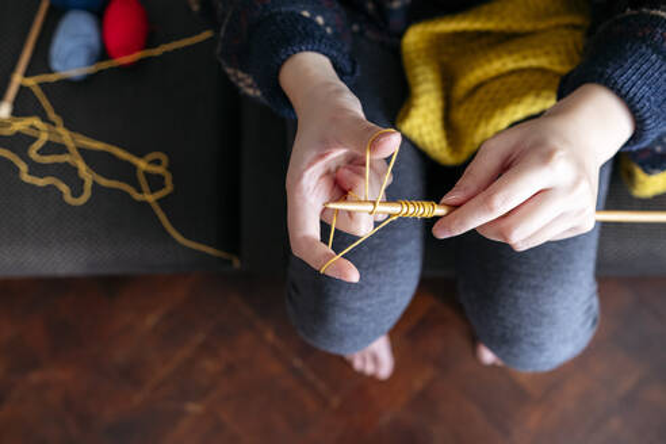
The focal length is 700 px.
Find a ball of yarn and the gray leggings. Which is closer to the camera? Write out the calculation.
Ball of yarn: at (75, 42), depth: about 76.0 cm
Gray leggings: at (487, 272), depth: about 64.8 cm
Depths: 64.8 < 76.0
Closer: gray leggings
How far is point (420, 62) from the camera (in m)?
0.621
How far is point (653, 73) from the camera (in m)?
0.508
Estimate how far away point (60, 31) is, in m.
0.769
